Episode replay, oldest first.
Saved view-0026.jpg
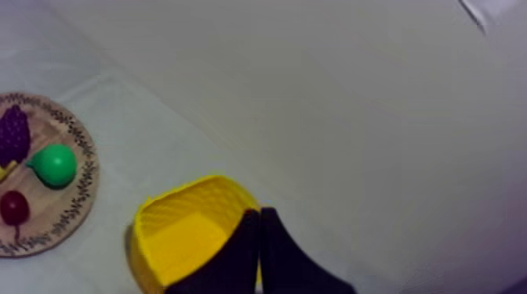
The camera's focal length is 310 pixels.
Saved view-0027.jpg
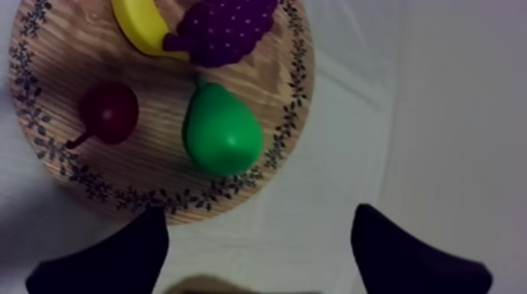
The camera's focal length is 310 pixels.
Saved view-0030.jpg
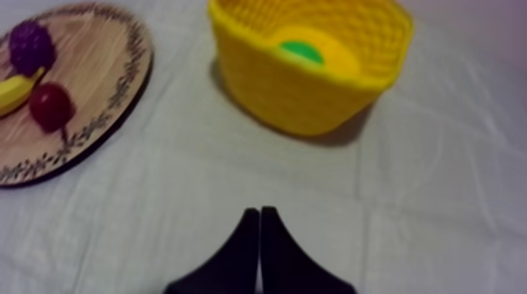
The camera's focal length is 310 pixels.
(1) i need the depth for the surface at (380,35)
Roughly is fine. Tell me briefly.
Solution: It's roughly 35 cm from the lens.
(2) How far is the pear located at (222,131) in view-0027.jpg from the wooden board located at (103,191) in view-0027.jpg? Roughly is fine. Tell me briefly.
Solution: 11 cm or so.
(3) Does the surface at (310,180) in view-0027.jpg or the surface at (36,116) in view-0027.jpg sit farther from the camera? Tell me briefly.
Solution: The surface at (310,180) in view-0027.jpg.
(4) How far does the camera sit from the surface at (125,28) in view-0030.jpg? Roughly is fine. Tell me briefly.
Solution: It's roughly 34 cm from the lens.
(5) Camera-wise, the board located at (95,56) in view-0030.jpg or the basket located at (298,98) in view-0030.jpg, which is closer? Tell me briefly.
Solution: The basket is nearer the lens.
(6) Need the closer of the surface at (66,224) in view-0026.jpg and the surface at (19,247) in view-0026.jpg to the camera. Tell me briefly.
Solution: Pretty sure it's the surface at (19,247) in view-0026.jpg.
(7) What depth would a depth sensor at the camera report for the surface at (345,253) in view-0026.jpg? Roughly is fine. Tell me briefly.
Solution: Maybe 70 cm.
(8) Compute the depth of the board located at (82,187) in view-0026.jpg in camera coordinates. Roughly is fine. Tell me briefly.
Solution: Somewhere near 40 cm.
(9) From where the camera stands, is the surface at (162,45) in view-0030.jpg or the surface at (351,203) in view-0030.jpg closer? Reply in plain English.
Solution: The surface at (351,203) in view-0030.jpg, by the look of it.
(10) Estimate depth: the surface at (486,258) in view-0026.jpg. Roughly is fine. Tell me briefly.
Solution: Roughly 62 cm.
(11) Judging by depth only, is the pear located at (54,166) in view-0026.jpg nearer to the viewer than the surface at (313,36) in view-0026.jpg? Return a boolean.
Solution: True
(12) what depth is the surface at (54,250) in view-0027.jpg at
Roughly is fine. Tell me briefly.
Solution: Somewhere near 20 cm.
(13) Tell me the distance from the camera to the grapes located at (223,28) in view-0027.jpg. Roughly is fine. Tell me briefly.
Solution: Close to 22 cm.
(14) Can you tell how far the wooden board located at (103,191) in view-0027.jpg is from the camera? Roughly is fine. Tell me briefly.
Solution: 22 cm from the camera.
